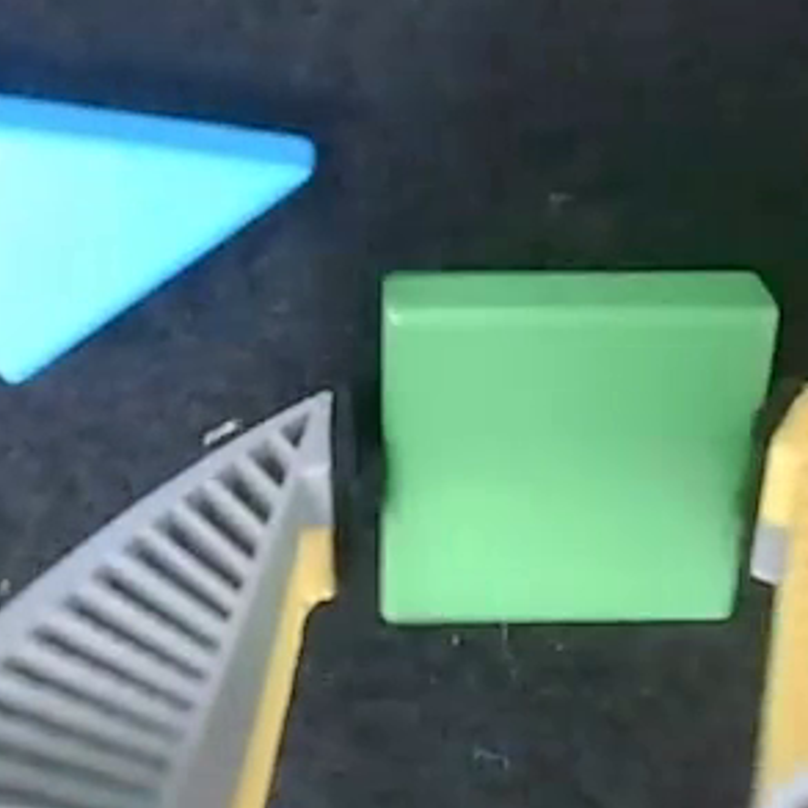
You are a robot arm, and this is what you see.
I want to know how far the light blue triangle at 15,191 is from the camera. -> approx. 100 mm
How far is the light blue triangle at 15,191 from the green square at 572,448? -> approx. 52 mm
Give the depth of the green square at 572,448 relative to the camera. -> approx. 112 mm
